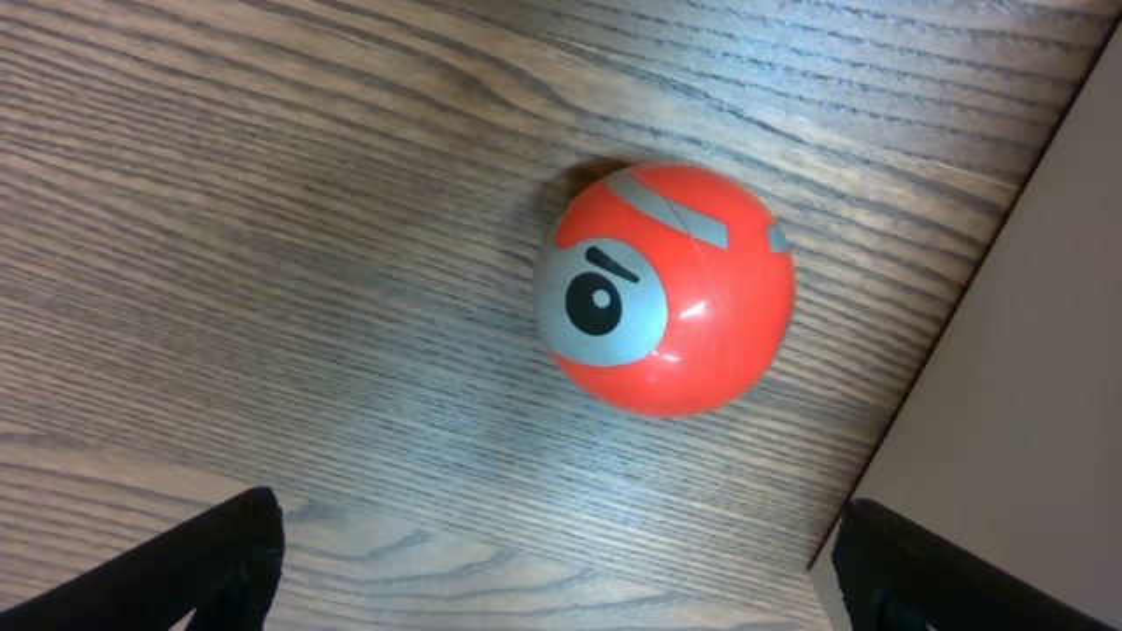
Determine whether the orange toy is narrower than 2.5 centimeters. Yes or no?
No.
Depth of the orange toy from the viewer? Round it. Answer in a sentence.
That's 11 centimeters.
